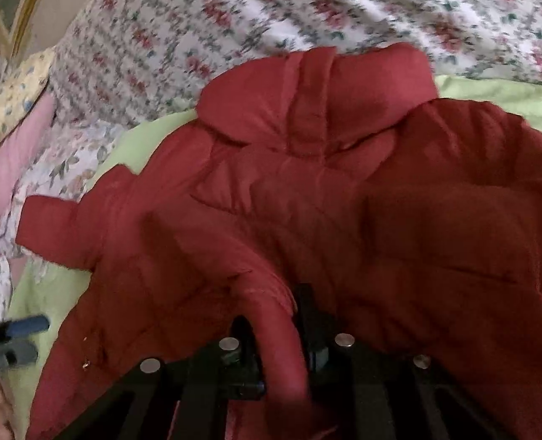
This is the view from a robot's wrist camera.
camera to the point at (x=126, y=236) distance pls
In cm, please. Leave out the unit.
24.7
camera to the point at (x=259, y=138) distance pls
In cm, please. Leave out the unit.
24.6
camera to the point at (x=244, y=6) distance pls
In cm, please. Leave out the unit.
24.2
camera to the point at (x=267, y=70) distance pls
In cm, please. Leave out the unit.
24.2
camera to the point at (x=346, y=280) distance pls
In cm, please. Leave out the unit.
12.6
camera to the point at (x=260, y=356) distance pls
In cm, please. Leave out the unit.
7.7
